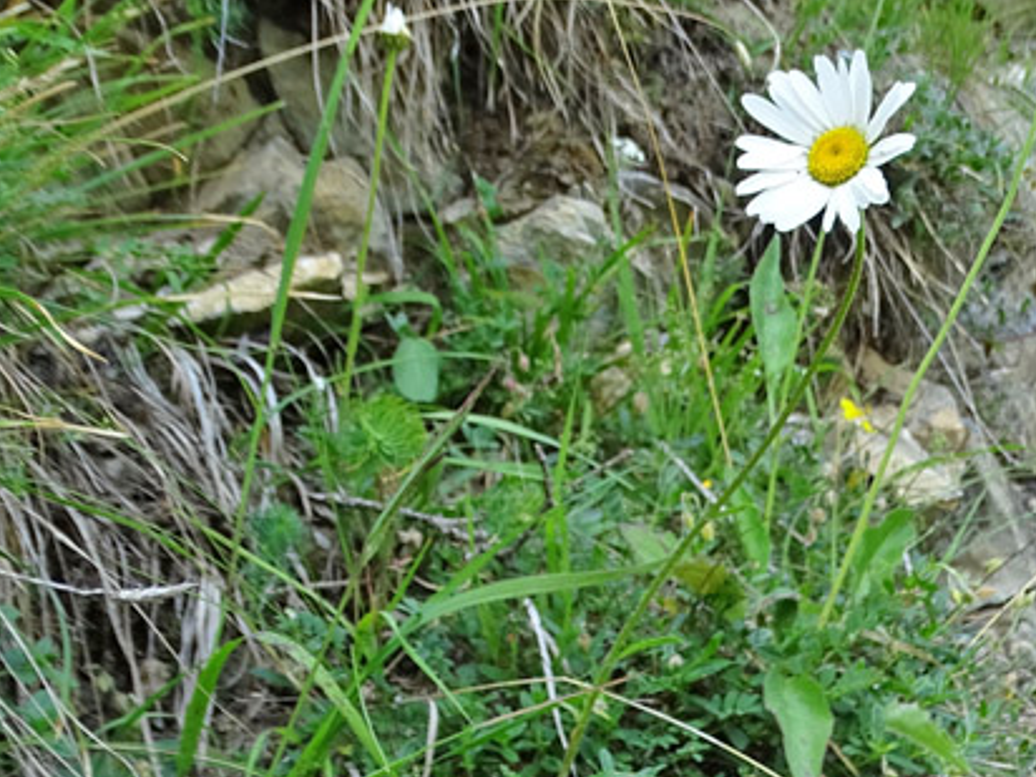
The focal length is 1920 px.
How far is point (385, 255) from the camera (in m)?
0.73
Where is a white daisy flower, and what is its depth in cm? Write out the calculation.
Location: (821, 147)
Endpoints: (765, 222), (868, 71)
Apparent span = sqrt((868 - 765)^2 + (222 - 71)^2) = 183 px
Actual span ≈ 4.8 cm
Depth = focal length * actual span / apparent span = 1920 * 4.8 / 183 = 50.4 cm
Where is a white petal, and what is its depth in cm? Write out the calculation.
Location: (790, 204)
Endpoints: (753, 214), (826, 194)
Apparent span = sqrt((826 - 753)^2 + (214 - 194)^2) = 76 px
Actual span ≈ 2.0 cm
Depth = focal length * actual span / apparent span = 1920 * 2.0 / 76 = 50.5 cm
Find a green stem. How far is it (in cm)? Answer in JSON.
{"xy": [655, 589], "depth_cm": 47.6}
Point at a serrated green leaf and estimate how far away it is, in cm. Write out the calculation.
Location: (773, 315)
Endpoints: (770, 242), (778, 380)
Apparent span = sqrt((778 - 770)^2 + (380 - 242)^2) = 138 px
Actual span ≈ 4.7 cm
Depth = focal length * actual span / apparent span = 1920 * 4.7 / 138 = 65.4 cm
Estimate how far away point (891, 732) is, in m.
0.57
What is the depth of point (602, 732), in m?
0.55
